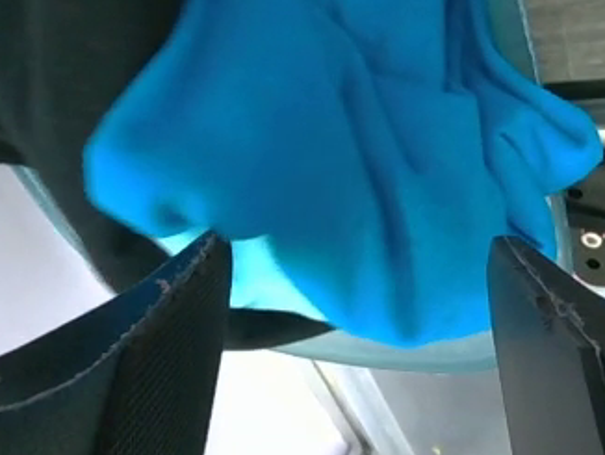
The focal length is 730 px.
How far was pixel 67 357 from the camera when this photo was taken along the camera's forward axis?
87mm

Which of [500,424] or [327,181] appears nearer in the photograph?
[327,181]

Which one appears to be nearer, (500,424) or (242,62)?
(242,62)

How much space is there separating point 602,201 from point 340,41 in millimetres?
170

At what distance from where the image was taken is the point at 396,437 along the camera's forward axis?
52.8 centimetres

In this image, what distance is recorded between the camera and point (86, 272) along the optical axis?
15.04 inches

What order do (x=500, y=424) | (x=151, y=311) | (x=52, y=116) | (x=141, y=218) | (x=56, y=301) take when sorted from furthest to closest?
(x=500, y=424) → (x=56, y=301) → (x=52, y=116) → (x=141, y=218) → (x=151, y=311)

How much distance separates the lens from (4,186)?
1.125 ft

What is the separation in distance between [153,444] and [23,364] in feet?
0.067

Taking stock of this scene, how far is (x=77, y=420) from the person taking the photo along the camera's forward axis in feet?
0.237

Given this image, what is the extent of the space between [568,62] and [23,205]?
0.819 ft

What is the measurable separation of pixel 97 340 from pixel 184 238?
0.195 ft

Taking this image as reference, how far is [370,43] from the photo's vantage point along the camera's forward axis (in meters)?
0.177

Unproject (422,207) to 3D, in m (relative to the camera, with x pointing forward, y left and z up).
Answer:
(0.168, -0.028, 0.005)

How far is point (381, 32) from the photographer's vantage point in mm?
178

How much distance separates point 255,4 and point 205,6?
0.040 ft

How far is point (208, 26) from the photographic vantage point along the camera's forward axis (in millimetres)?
152

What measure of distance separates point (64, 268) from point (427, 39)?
250mm

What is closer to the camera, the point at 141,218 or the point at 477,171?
the point at 141,218

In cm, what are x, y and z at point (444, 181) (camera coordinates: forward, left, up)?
(17.3, -3.4, 1.1)

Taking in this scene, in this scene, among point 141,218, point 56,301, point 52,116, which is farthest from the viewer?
point 56,301

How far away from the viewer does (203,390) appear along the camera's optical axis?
12.3 cm

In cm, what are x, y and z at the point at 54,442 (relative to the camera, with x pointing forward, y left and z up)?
(6.8, 2.1, -1.8)
